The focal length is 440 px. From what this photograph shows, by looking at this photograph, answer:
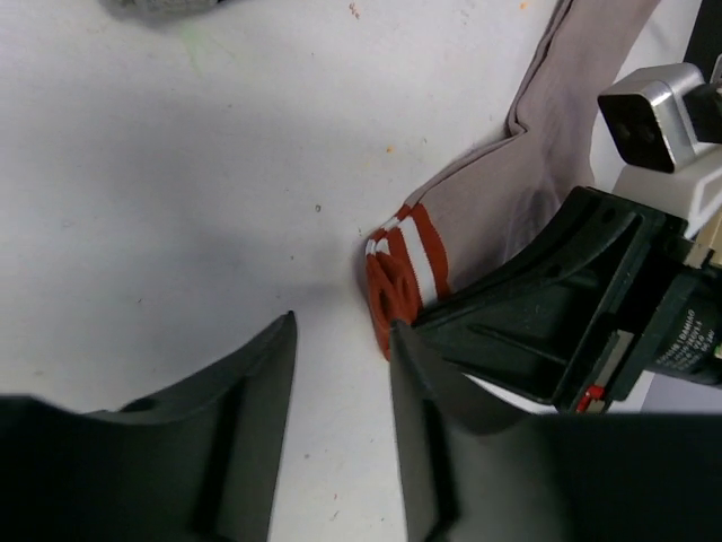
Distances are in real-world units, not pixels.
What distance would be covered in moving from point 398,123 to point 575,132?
0.14m

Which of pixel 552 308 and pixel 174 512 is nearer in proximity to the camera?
pixel 174 512

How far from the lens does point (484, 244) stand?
252 millimetres

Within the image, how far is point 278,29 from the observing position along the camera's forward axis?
0.15m

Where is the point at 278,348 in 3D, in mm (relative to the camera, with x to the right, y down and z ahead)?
(-21, 19, 114)

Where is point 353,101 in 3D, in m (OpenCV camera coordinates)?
(-0.002, -0.070, 0.177)

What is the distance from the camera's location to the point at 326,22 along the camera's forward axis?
16.0 cm

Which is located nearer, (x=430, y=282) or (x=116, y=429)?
(x=116, y=429)

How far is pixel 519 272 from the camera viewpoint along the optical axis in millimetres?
219

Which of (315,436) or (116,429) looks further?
(315,436)

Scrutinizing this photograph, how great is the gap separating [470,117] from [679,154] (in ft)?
0.31

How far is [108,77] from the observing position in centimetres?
12.5

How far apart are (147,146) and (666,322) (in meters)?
0.21

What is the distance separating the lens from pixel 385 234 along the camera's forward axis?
8.02 inches

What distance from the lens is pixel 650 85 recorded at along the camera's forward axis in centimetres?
18.7

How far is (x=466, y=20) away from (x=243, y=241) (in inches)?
5.65

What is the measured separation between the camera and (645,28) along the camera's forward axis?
0.999 ft
